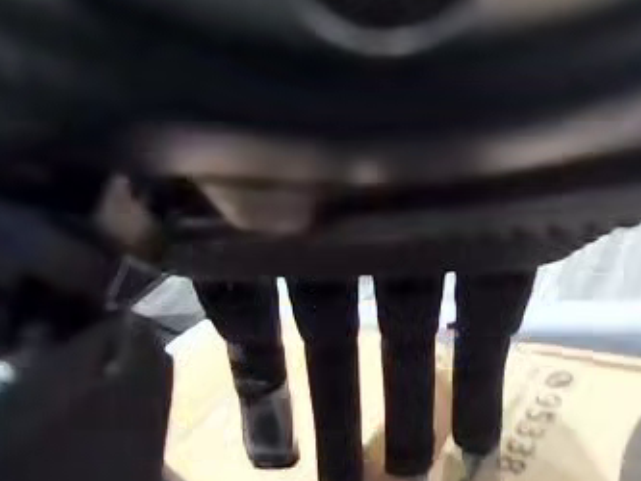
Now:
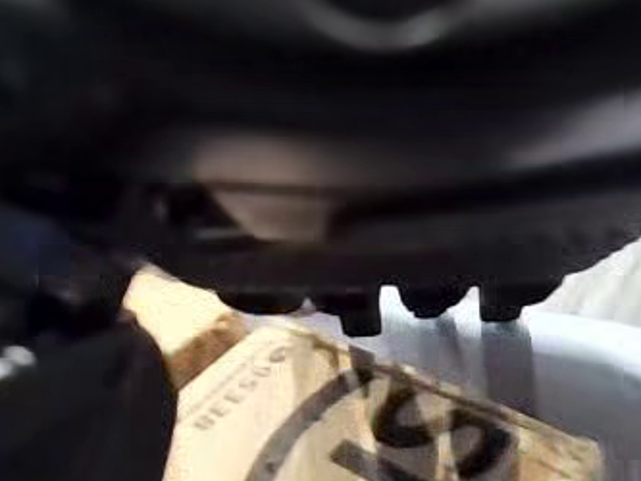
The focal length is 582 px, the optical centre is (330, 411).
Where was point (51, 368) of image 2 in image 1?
on the gripper
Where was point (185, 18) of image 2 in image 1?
on the gripper
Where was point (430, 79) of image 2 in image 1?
on the gripper
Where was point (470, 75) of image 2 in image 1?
on the gripper
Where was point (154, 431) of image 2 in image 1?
on the gripper
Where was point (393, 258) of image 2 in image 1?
on the gripper
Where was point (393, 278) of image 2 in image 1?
on the gripper
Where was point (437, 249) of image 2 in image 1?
on the gripper
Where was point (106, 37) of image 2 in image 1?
on the gripper
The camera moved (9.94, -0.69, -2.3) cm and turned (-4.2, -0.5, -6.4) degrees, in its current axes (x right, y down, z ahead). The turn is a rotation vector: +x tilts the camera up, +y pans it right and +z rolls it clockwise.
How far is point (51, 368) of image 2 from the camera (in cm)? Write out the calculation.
Same point in image 1: it moves with the camera, so can't triangulate
Depth: about 5.0 cm
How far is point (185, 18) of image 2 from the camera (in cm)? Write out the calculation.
Same point in image 1: it moves with the camera, so can't triangulate
Depth: about 4.2 cm
